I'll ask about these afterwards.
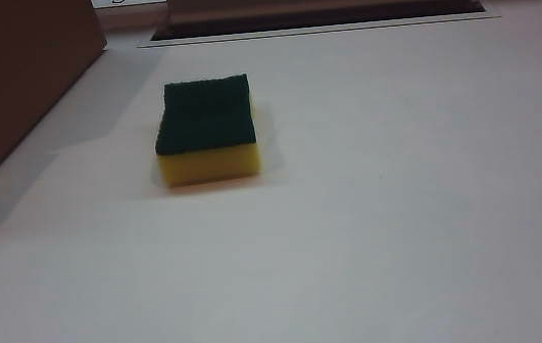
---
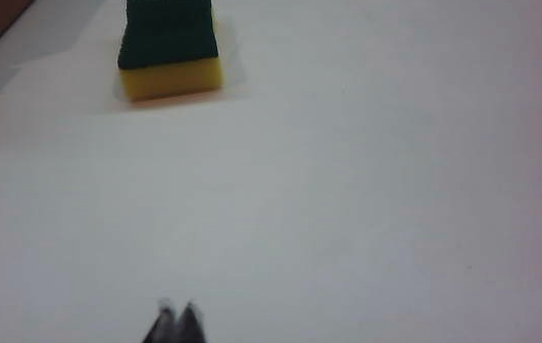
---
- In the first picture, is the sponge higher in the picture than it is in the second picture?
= no
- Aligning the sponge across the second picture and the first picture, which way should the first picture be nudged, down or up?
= up
